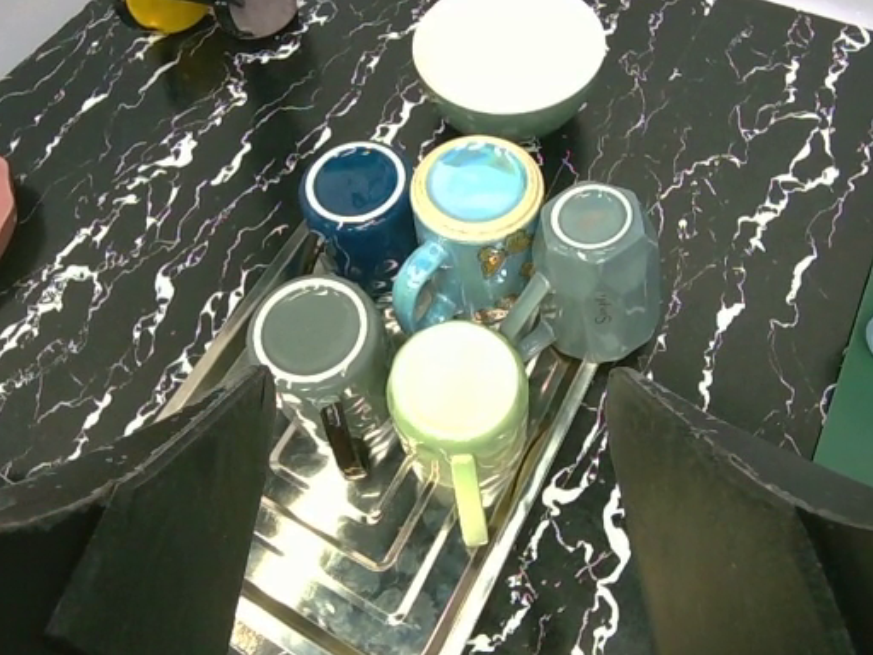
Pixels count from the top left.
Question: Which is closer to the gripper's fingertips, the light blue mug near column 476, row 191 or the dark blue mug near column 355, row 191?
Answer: The light blue mug.

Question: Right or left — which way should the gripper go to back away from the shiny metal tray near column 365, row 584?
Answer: Right.

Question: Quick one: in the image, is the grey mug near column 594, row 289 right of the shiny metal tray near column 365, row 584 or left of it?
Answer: Right.

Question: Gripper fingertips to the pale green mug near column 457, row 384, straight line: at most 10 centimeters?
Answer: No.

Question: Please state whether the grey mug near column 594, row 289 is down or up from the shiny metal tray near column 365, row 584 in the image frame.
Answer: Up.

